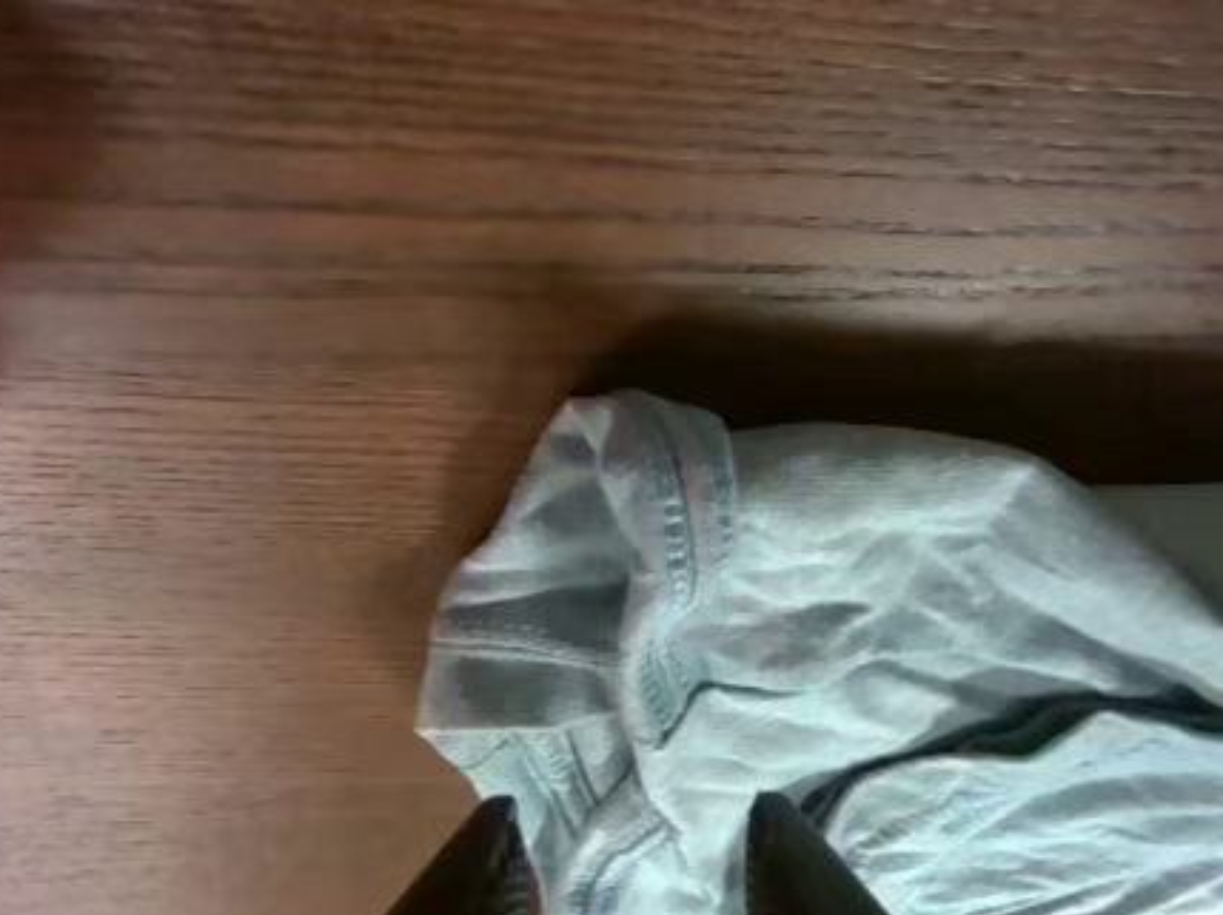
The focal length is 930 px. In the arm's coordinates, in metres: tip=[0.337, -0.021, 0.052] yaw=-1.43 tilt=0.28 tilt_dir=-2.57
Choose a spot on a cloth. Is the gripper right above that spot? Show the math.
Cloth: pixel (1144, 714)
Going straight down, the gripper lands at: (599, 535)
Gap right in the image ~ 0.091 m
Gap up in the image ~ -0.039 m
Image right, in the arm's axes = (cos(yaw), sin(yaw)) = (cos(-1.43), sin(-1.43)) = (0.140, -0.990)
Image up, in the arm's axes = (-sin(yaw), cos(yaw)) = (0.990, 0.140)
Move = gap right * image right + gap up * image up = 0.091 * (0.140, -0.990) + (-0.039) * (0.990, 0.140) = (-0.026, -0.096) m
Target = tip + move = (0.337, -0.021) + (-0.026, -0.096) = (0.311, -0.117) m
Distance to move = sqrt((-0.026)**2 + (-0.096)**2) = 0.099 m
Lined up (within 0.02 m)? 0.099 >= 0.02, so no
